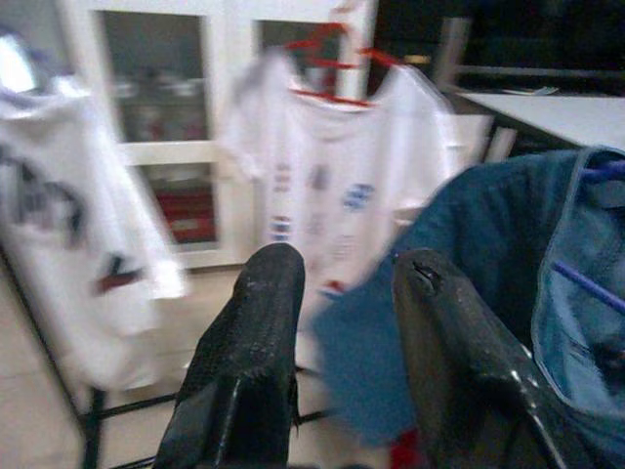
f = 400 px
Is the point at (276,83) nearer the camera than the point at (80,144), or is it the reverse?
(A) the point at (80,144) (B) the point at (276,83)
A
the depth at the point at (258,196)?
(A) 35.3 centimetres (B) 157.7 centimetres (C) 74.6 centimetres (D) 16.7 centimetres
C
So how far away from us is the point at (114,74) in this picture?
(A) 20.7 centimetres (B) 9.6 centimetres (C) 96.5 centimetres (D) 44.7 centimetres
C
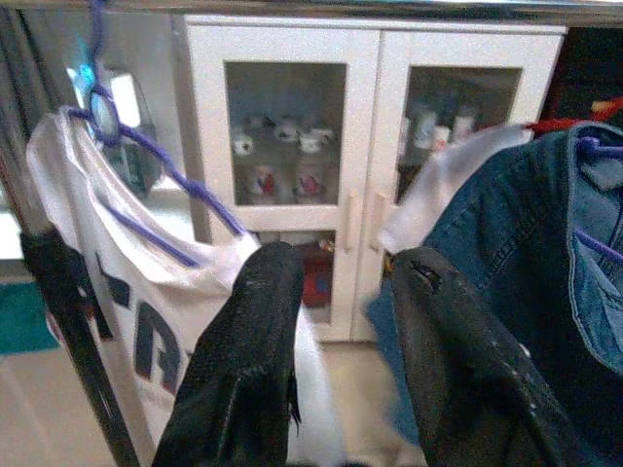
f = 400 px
Is the point at (525,363) nearer the camera than the point at (250,122), or is it the reverse?
(A) the point at (525,363) (B) the point at (250,122)
A
the depth at the point at (287,151)?
(A) 193.8 centimetres (B) 19.9 centimetres (C) 42.5 centimetres (D) 90.8 centimetres
D
So how far away from us is the point at (505,142) in this picture?
(A) 9.7 centimetres (B) 86.1 centimetres (C) 20.1 centimetres (D) 41.6 centimetres
D
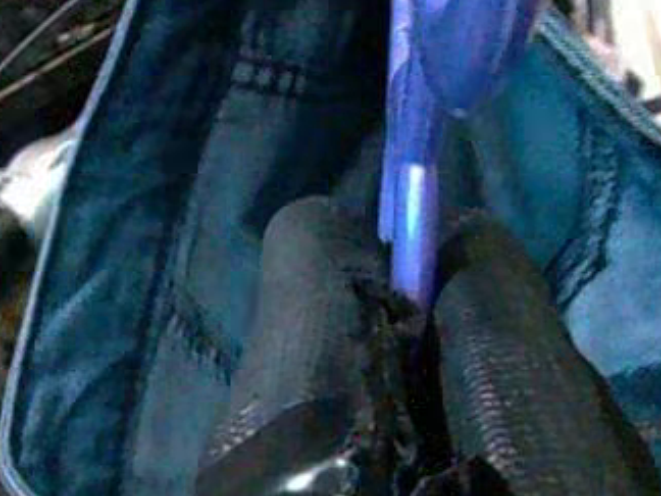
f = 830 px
Is the point at (439,58) nearer the camera than the point at (168,276), or is it the reverse?
(A) the point at (168,276) (B) the point at (439,58)
B
the depth at the point at (205,119)?
(A) 36.9 centimetres (B) 21.4 centimetres (C) 63.6 centimetres (D) 109.6 centimetres
B
So how far away from us is the point at (233,188) in this picture?
(A) 21.7 centimetres (B) 69.4 centimetres (C) 12.1 centimetres (D) 38.8 centimetres
A
